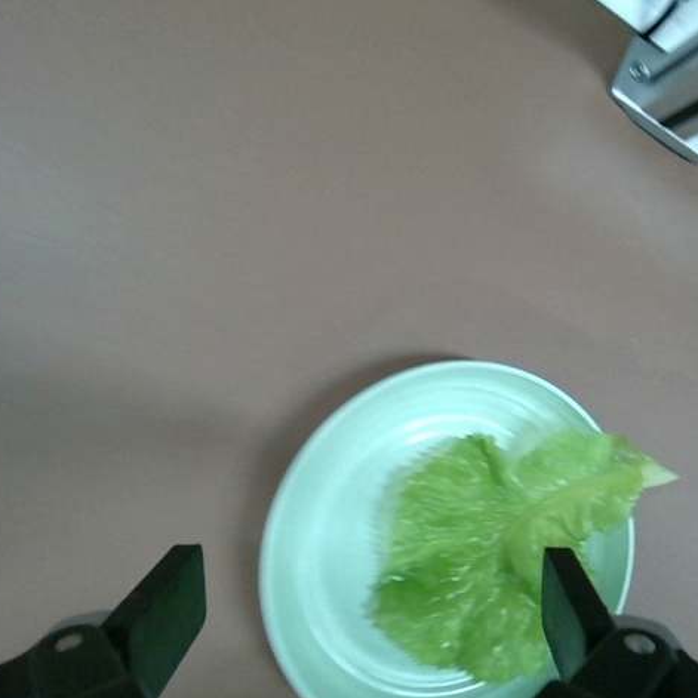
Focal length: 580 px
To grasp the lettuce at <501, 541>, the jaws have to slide right.
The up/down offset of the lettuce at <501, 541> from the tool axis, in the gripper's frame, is 44 mm down.
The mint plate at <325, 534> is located 121 mm from the end effector's fingertips.
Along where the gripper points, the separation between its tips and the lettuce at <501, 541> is 133 mm.
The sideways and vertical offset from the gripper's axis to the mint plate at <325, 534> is 31 mm left and 31 mm down.
